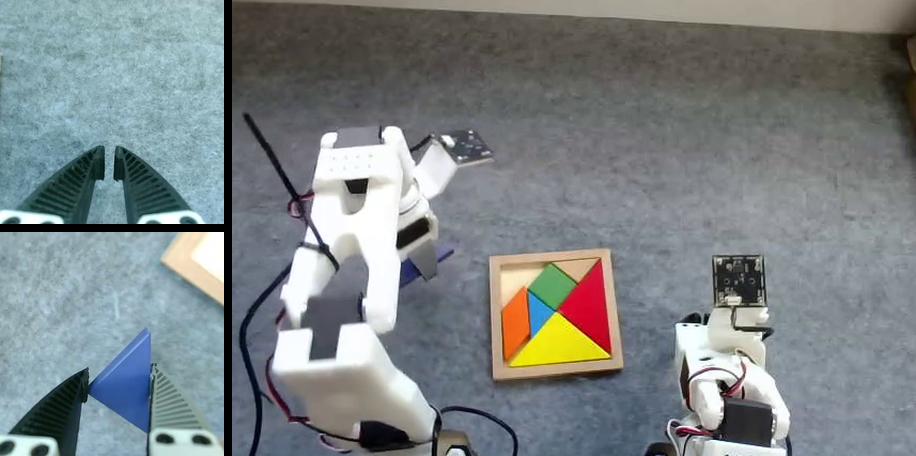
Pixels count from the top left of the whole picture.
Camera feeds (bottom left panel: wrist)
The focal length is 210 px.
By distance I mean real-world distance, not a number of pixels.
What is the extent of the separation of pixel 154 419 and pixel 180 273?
0.265ft

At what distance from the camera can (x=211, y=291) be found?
12.8 centimetres

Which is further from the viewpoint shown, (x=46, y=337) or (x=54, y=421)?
(x=46, y=337)

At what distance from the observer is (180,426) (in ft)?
0.27

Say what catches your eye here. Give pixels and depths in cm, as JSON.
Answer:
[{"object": "blue triangle", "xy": [131, 393], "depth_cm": 12.5}]

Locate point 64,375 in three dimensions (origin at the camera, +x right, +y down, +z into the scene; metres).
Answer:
(-0.036, 0.023, 0.155)

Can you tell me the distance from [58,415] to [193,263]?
0.348 feet

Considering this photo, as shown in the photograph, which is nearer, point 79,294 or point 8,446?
point 8,446

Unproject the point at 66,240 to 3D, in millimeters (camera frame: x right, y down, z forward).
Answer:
(-25, -56, 113)

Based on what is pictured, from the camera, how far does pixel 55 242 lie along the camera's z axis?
0.11m

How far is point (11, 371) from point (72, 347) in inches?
1.89

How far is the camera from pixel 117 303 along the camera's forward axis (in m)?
0.13

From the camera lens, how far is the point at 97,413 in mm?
177

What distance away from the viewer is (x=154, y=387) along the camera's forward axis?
0.355ft

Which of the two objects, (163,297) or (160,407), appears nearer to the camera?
(160,407)

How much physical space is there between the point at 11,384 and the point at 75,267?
0.10 meters

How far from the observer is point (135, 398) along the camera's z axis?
0.13m

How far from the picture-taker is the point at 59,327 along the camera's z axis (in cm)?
13.8
